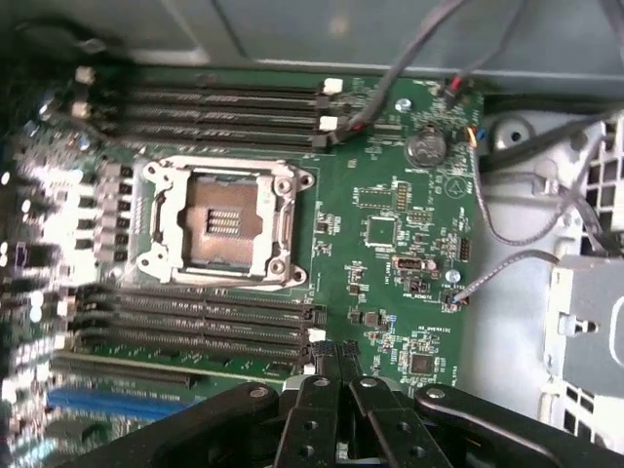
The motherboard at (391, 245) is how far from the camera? 22.0 cm
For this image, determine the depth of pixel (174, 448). 7.8 cm
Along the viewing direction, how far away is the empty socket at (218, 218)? 22.7 cm
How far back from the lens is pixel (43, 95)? 23.7 cm
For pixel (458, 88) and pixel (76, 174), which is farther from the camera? pixel (76, 174)
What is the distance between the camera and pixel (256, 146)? 22.3 cm
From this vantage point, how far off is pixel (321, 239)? 22.3 cm
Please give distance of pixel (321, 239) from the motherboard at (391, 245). 4.0 cm
